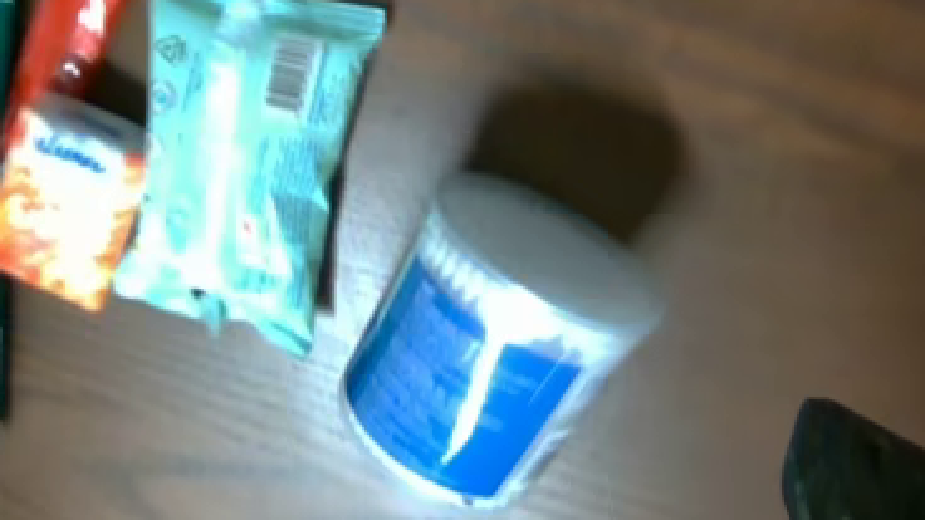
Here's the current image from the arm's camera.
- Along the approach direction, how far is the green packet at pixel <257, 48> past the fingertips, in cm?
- About 20.6 cm
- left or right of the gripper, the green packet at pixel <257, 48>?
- Left
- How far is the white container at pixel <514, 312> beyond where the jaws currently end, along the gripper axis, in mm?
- About 122 mm
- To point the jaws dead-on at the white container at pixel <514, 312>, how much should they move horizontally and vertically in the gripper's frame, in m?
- Right 0.043 m; down 0.058 m
